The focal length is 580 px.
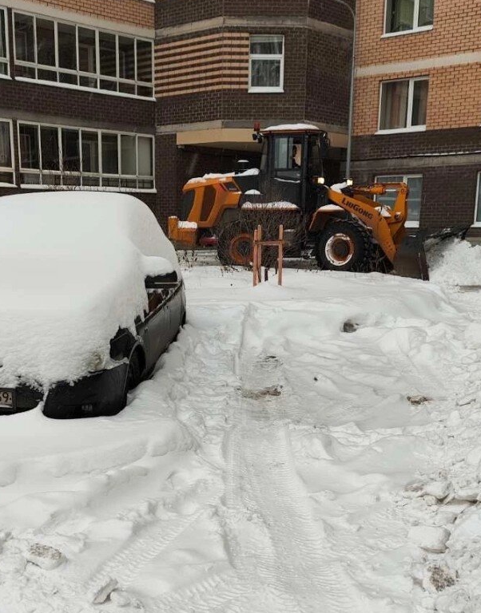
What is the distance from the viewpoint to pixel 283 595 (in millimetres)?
2571

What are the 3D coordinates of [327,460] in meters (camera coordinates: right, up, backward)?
(0.58, -1.02, -3.87)

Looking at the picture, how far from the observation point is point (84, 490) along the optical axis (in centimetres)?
323

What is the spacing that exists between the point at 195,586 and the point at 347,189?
10.4m

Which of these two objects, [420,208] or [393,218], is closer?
[393,218]

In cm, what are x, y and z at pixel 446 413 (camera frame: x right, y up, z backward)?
(165, -86, -460)

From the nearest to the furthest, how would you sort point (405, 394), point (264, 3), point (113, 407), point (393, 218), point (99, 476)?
point (99, 476) < point (113, 407) < point (405, 394) < point (393, 218) < point (264, 3)

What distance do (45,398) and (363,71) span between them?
19.3 meters

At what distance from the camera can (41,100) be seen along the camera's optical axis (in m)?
18.7

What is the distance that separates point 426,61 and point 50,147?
12561 mm

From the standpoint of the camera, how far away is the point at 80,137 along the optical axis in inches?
773

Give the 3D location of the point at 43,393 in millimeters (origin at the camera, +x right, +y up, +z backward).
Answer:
(-1241, -552, -3749)

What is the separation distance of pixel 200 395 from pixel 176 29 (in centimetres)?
1835

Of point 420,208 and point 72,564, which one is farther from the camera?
point 420,208

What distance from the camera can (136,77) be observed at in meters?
20.8

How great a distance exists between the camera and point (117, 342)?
13.5 ft

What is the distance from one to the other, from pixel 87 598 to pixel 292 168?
10897 mm

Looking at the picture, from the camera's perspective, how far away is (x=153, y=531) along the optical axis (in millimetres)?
3024

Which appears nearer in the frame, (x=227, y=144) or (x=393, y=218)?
(x=393, y=218)

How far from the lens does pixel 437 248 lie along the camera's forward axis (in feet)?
47.8

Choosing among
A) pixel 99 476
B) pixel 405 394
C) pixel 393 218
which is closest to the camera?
pixel 99 476

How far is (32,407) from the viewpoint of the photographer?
12.4ft

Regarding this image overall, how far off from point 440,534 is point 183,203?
11.6 metres
